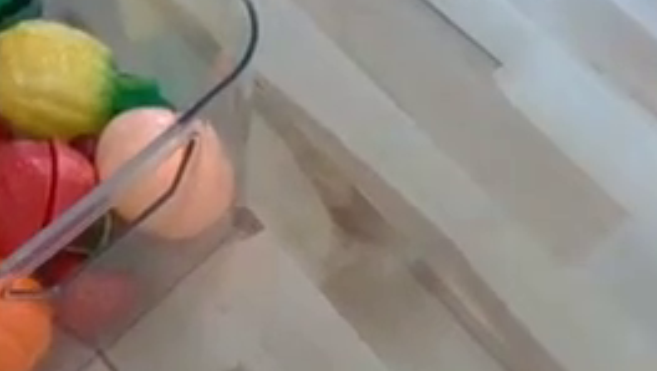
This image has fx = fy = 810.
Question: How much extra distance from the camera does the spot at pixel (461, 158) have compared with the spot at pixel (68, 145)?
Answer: 5.4 cm.

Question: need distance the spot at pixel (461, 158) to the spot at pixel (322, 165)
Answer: 6.4 cm.

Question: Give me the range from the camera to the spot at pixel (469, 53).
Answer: 40.8 cm.

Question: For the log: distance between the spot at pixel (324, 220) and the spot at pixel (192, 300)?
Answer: 6.7 cm.

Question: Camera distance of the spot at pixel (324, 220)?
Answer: 35.7 cm.

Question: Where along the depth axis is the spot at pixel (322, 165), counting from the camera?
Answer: 37.2 cm.

